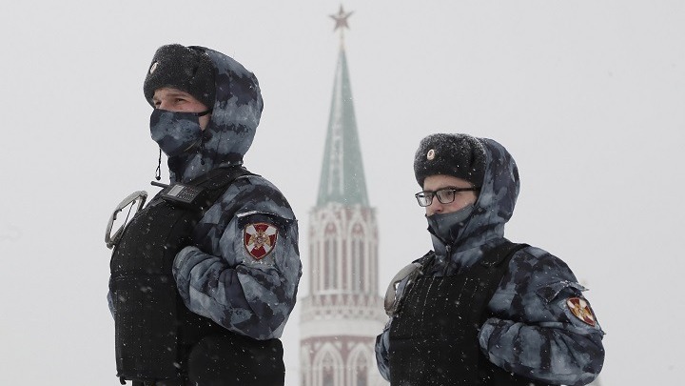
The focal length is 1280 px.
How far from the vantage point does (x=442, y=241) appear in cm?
425

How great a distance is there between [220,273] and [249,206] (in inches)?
9.7

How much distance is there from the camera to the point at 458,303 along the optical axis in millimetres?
4043

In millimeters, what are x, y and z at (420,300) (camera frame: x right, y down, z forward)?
(257, 352, 4180)

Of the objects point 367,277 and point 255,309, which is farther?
point 367,277

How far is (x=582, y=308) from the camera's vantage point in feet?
12.8

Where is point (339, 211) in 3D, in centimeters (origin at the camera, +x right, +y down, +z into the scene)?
(-18, 97, 6869)

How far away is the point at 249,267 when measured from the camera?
3709 mm

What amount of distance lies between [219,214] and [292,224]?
0.75 feet

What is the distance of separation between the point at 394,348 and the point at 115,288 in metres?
0.94

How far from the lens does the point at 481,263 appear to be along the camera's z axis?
13.5ft

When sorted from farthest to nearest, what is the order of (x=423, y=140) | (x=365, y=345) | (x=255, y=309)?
(x=365, y=345), (x=423, y=140), (x=255, y=309)

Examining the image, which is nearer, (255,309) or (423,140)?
(255,309)

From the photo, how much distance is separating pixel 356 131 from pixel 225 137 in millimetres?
69322

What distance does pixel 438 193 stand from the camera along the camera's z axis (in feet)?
13.8

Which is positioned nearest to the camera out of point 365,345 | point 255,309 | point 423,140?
point 255,309

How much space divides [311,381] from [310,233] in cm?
841

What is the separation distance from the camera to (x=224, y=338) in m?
3.74

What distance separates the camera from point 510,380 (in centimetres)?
394

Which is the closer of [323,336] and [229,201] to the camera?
[229,201]

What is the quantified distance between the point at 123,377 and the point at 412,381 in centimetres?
92

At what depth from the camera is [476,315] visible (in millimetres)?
3984

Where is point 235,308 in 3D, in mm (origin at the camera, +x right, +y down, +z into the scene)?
(-307, 330, 3658)
